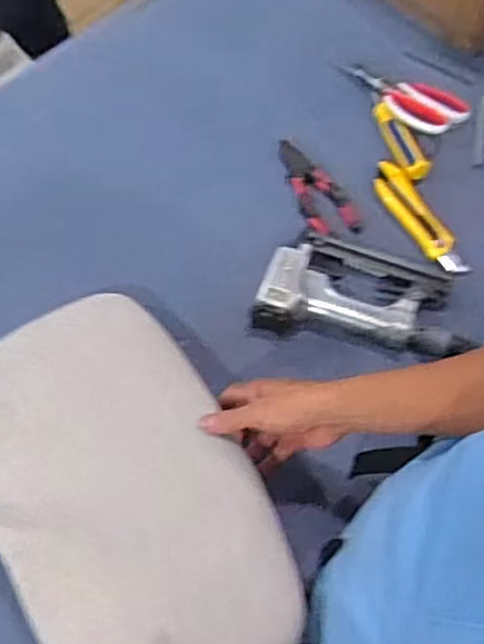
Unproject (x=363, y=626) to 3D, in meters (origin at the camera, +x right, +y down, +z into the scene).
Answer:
(0.087, 0.220, 0.472)

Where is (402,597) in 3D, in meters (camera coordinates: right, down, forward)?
(0.097, 0.168, 0.402)

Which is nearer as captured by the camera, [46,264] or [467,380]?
[467,380]

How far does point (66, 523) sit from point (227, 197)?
0.457 meters

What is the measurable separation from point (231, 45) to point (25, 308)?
459 mm

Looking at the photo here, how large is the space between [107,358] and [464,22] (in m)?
0.622

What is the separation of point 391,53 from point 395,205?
0.231 meters

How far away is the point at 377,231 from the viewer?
0.834 m

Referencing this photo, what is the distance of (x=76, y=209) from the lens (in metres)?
0.871

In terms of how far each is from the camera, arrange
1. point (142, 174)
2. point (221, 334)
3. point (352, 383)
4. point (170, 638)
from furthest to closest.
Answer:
point (142, 174) → point (221, 334) → point (352, 383) → point (170, 638)

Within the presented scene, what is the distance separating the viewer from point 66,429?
65.6 centimetres

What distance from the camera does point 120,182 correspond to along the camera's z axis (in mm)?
884

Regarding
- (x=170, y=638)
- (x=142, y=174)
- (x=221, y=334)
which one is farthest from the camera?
(x=142, y=174)

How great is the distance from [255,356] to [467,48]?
50.3 centimetres

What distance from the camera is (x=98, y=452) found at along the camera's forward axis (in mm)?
637

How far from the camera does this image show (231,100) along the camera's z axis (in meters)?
0.940

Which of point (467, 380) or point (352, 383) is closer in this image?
point (467, 380)

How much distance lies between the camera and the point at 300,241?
815 mm

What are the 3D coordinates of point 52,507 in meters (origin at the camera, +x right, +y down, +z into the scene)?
(-0.173, 0.170, 0.596)

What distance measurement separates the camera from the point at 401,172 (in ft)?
2.859

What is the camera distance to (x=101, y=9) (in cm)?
200.8

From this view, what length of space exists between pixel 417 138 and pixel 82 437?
0.546 m

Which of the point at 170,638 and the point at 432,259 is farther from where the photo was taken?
the point at 432,259
